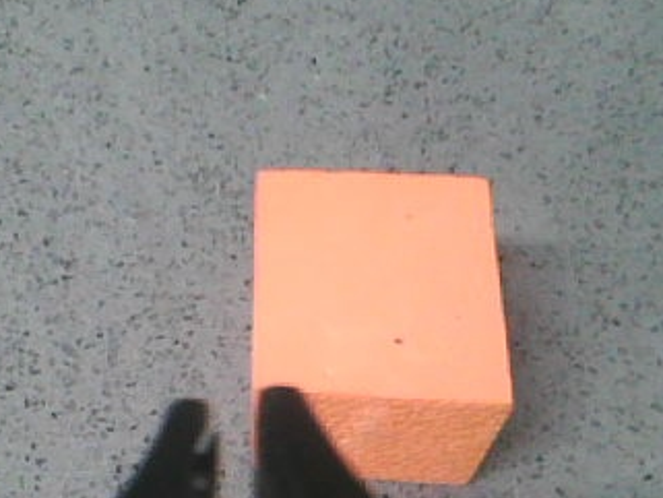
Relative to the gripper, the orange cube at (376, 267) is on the right.
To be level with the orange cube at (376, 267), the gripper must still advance 12.8cm.
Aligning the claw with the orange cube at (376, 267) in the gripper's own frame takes 3.2cm to the right and 3.3cm down.
